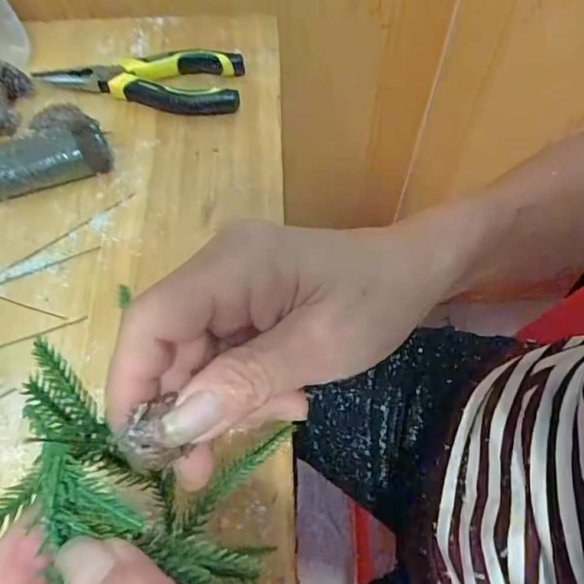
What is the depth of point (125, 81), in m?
0.346
